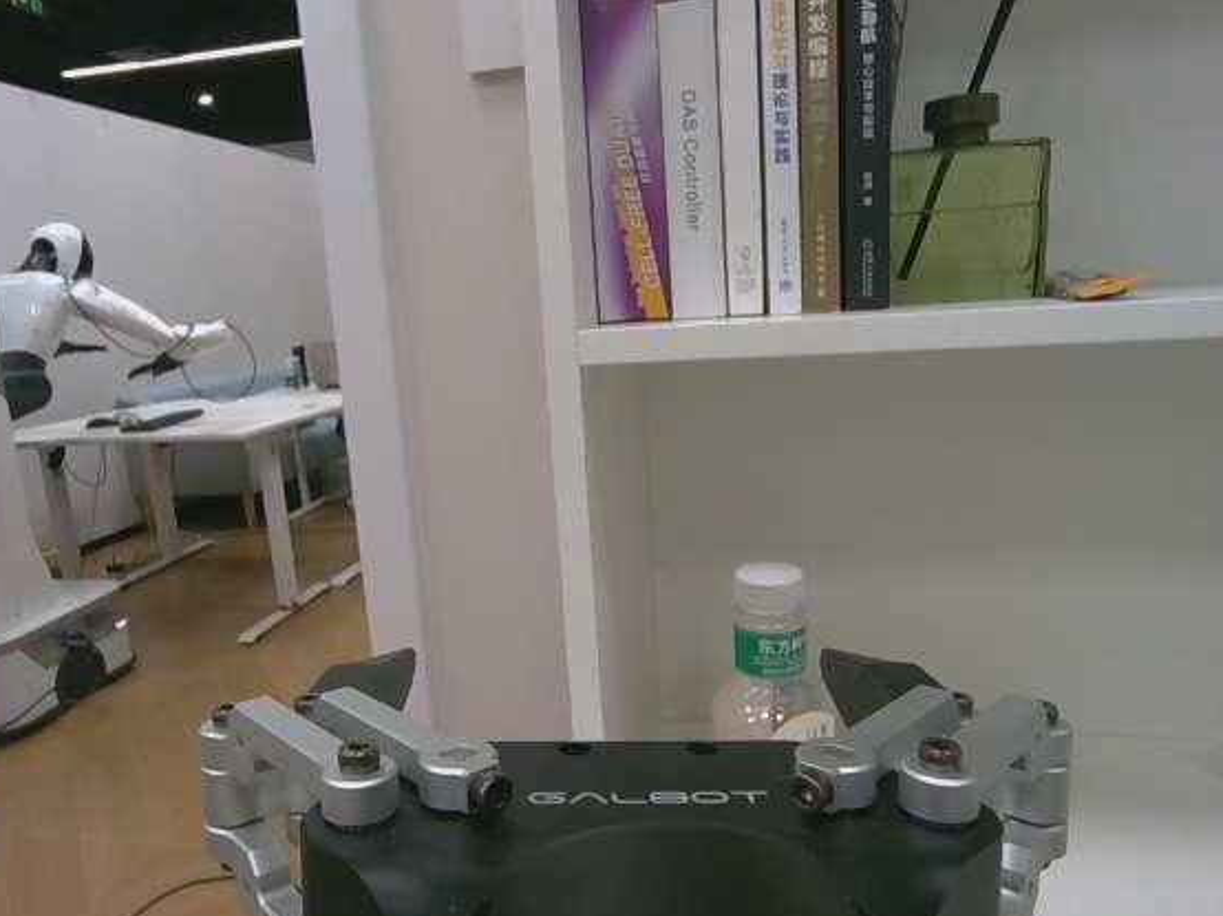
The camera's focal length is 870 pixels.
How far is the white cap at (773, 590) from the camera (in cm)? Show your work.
Physical size ≈ 3.8 cm
Endpoints: (736, 590), (804, 590)
Size in pixels = 804 - 736 = 68 px
Depth = focal length · physical size / size in pixels = 870 · 3.8 / 68 = 48.6 cm
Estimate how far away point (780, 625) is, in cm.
47.9
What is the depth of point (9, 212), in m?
3.705
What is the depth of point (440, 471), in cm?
75.0
